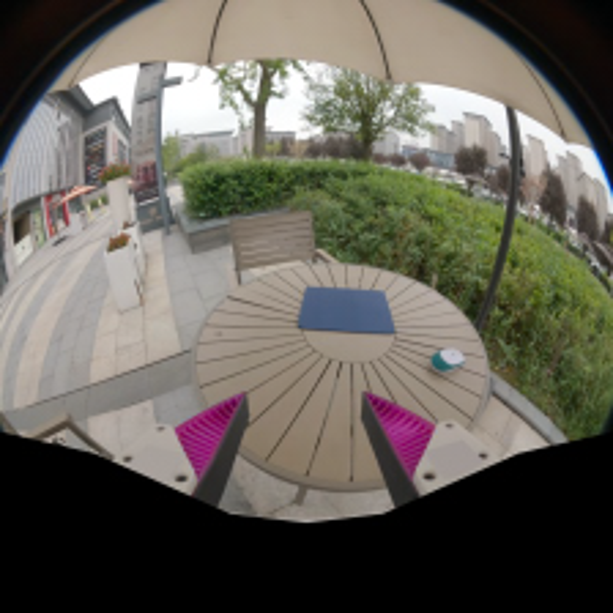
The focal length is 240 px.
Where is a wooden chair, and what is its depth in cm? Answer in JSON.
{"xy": [272, 242], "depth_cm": 130.0}
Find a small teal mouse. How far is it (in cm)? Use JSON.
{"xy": [447, 359], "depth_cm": 46.5}
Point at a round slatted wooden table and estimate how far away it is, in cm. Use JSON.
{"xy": [316, 384], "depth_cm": 47.0}
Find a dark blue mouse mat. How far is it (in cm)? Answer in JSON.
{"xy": [346, 313], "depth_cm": 66.8}
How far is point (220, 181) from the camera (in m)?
3.00
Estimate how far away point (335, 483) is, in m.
0.29
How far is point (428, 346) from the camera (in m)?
0.55
